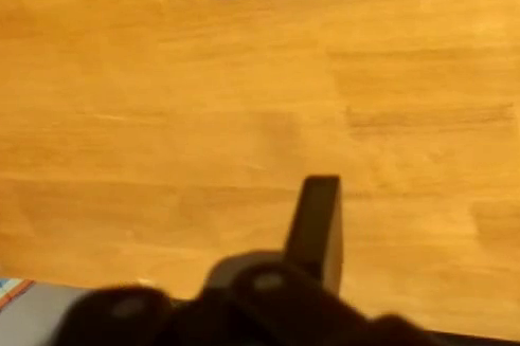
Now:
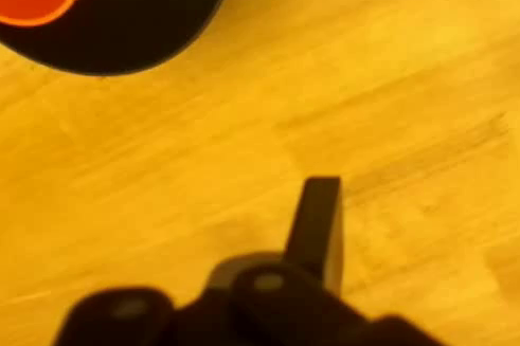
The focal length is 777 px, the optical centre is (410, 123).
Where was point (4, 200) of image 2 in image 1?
[103, 40]
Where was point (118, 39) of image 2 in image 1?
out of view
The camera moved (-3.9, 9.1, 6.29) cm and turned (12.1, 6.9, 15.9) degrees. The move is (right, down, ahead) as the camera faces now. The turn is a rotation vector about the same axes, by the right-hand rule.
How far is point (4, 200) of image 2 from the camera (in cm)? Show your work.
In image 1: (103, 40)
Lens distortion: small
With the camera's turn undone = (103, 40) rotated by (-12.1, -6.9, -15.9) degrees = (-3, 310)
Disparity in y = 310 - 200 = 110 px
Pixels from centre = 310 - 123 = 187 px
Depth = (focal length * move down - pixels from centre * move ahead) / disparity = (777 * 9.1 - 187 * 6.29) / 110 = (7070.7 - 1176.23) / 110 = 5894.47 / 110 = 53.6 cm
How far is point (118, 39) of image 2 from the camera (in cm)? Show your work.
In image 1: out of view, so can't triangulate
Depth: about 41.9 cm
